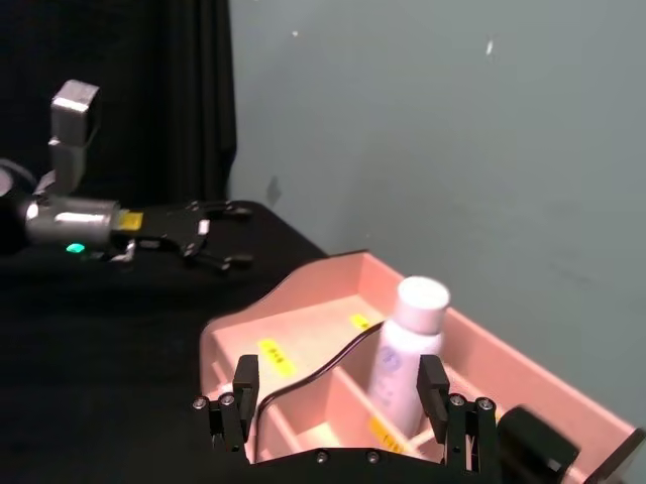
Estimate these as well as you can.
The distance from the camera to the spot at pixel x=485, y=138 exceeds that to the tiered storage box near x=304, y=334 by 0.071 m.
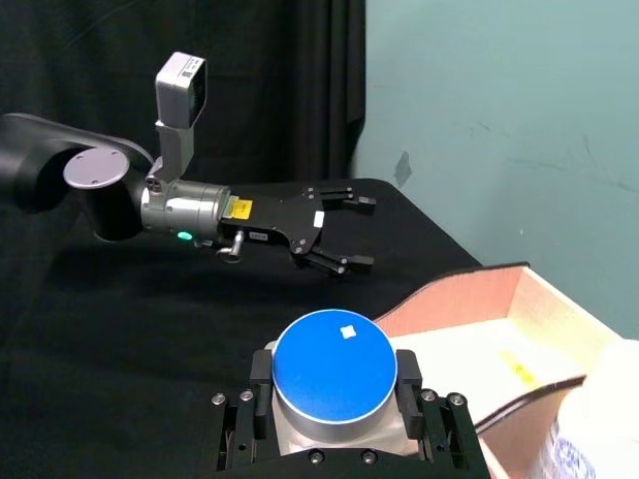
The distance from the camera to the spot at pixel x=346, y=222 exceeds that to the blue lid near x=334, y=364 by 0.555 m.
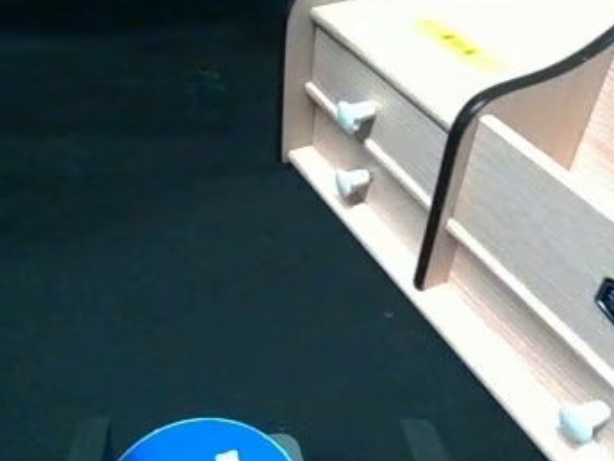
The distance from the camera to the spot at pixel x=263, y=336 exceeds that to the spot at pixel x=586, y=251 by 0.062 m.
